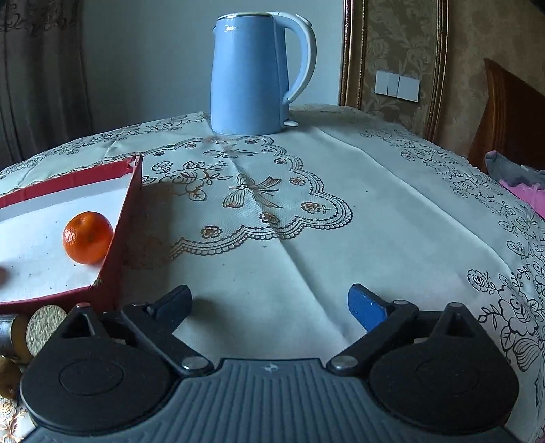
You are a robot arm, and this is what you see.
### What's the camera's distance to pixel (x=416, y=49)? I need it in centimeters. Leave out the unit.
63.1

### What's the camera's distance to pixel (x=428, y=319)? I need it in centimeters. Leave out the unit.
7.9

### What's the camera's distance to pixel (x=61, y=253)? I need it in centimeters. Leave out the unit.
17.6

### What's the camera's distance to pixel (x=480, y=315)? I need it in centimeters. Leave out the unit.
13.3

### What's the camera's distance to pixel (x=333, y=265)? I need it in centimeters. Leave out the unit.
18.1

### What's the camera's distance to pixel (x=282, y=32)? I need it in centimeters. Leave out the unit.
35.0

